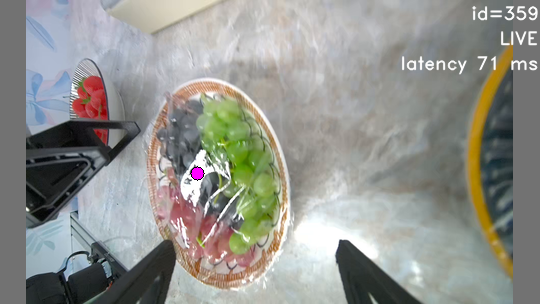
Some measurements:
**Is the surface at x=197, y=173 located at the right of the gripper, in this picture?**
no

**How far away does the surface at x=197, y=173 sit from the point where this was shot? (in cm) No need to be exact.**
I'd say 17 cm.

